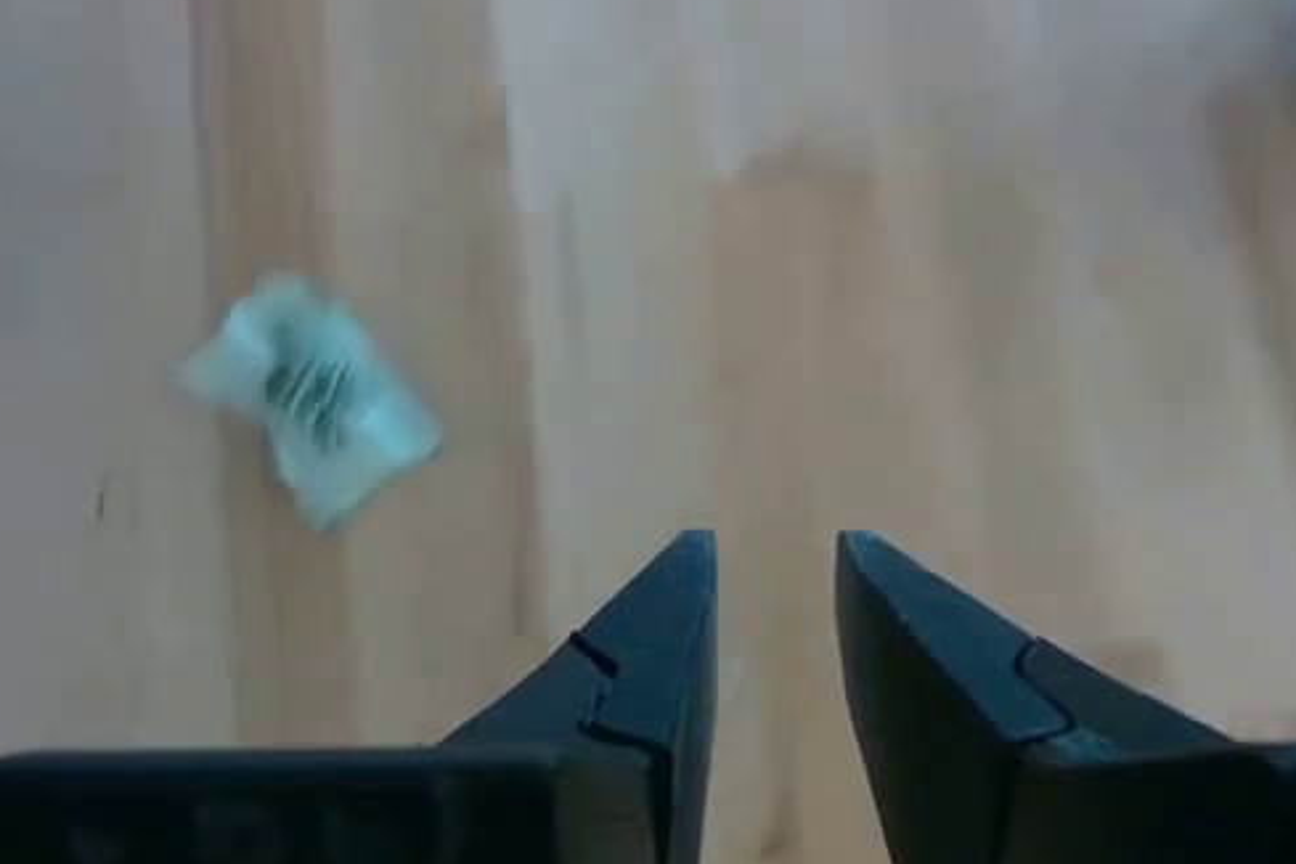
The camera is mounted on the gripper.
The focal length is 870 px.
1. I'm curious how long the green-and-white Stevia packet near 290,367 is. A rough figure will do.
About 5 cm
2. What does the green-and-white Stevia packet near 290,367 measure across? A rough figure will do.
About 3 cm
3. How far from the camera would you say the green-and-white Stevia packet near 290,367 is? A rough figure will do.
About 19 cm
